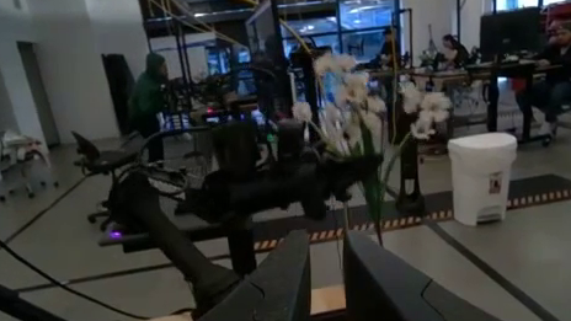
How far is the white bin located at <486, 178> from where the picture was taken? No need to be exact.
275 centimeters, roughly.
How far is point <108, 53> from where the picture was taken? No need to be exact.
591 centimeters, roughly.
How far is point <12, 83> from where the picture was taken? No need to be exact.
554 centimeters, roughly.
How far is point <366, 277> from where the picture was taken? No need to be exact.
8 centimeters, roughly.
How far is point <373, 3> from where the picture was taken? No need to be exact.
586 centimeters, roughly.
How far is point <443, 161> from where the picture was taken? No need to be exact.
439 centimeters, roughly.
